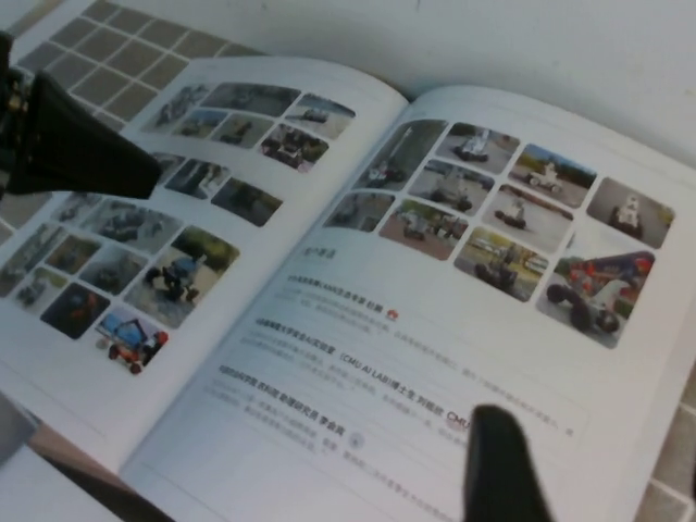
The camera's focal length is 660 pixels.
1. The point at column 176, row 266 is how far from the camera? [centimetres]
37.2 centimetres, roughly.
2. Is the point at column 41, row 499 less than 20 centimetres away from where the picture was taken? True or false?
False
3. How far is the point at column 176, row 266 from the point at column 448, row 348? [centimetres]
I get 16.2 centimetres.
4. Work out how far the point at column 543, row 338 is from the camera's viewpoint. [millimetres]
It's roughly 307 millimetres from the lens.
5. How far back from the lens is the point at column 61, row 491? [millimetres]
Depth: 326 millimetres.
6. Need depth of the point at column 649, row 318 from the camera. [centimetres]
It's roughly 31.2 centimetres from the lens.
